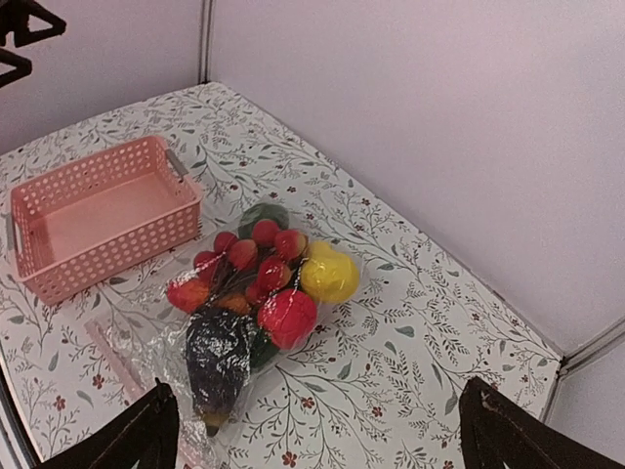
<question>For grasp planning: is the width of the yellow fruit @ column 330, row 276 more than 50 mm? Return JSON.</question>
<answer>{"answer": true}</answer>
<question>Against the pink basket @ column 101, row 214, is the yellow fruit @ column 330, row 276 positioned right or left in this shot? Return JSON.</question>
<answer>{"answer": "right"}</answer>
